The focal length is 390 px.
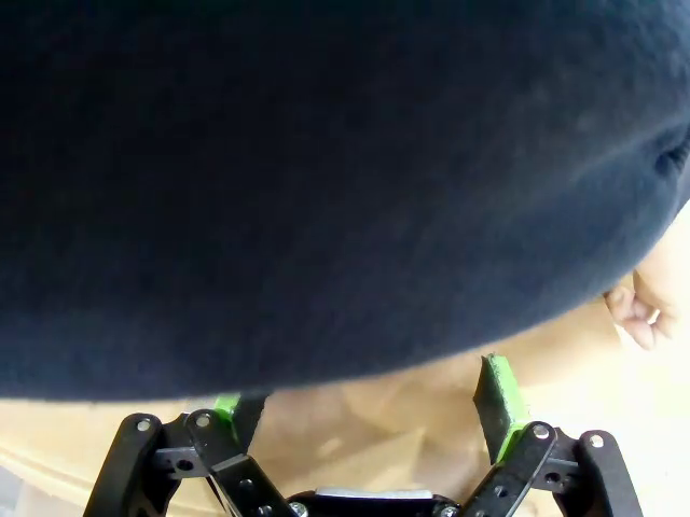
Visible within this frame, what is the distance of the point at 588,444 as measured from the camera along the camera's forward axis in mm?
99

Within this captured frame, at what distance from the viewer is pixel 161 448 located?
10.7 centimetres

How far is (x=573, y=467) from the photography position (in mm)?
97

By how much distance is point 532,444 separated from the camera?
103 millimetres

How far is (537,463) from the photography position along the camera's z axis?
0.314 ft

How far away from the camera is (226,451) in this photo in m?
0.10
